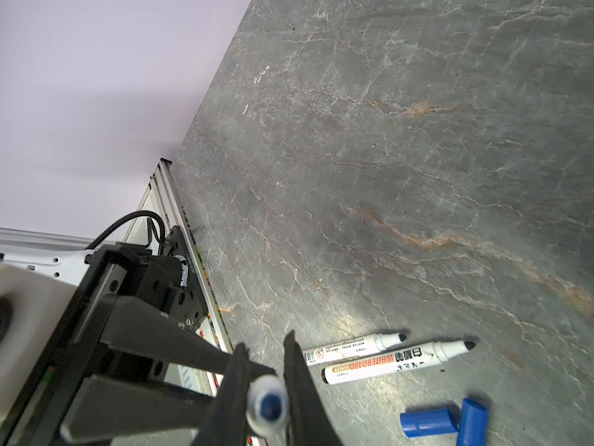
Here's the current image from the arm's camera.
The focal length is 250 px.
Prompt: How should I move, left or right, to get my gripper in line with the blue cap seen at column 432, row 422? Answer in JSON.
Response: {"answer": "right"}

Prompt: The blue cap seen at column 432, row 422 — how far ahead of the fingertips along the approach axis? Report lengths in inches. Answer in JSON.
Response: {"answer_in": 1.3}

